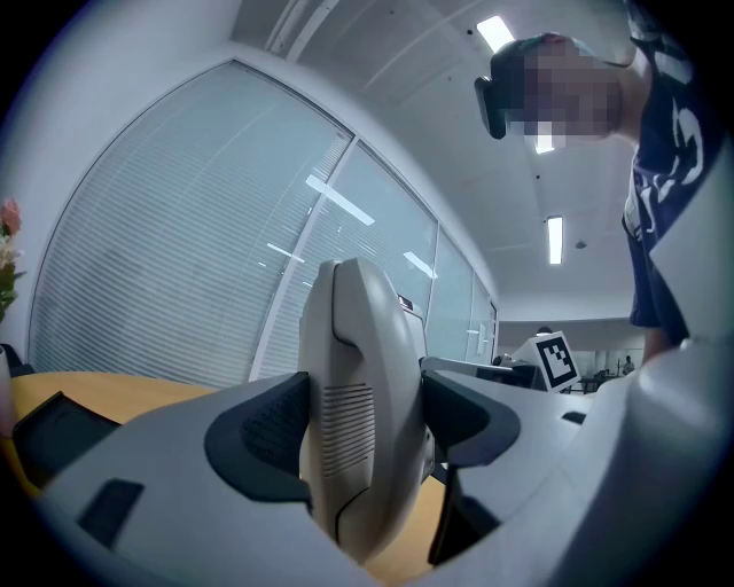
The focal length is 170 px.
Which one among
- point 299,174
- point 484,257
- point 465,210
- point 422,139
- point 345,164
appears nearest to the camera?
point 299,174

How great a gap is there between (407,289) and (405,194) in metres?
0.792

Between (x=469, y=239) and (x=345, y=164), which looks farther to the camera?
(x=469, y=239)

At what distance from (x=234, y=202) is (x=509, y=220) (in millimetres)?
3336

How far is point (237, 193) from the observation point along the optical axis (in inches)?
22.49

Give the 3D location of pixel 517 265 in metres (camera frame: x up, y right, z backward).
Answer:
(0.527, 3.020, -2.792)

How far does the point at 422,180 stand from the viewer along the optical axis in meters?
1.515

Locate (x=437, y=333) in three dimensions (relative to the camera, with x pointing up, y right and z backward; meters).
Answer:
(-0.370, 0.633, -1.457)

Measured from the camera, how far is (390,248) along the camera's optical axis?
113.2cm

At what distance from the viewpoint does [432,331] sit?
140.6 cm

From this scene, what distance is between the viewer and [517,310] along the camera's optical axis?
10.388ft

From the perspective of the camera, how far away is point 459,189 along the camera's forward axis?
207.7cm

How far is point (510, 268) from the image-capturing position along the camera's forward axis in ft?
9.673

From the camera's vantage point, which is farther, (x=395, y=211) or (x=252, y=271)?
(x=395, y=211)

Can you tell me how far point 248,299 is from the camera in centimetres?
60.7

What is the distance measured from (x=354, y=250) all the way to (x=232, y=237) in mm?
600

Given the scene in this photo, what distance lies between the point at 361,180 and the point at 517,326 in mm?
4356
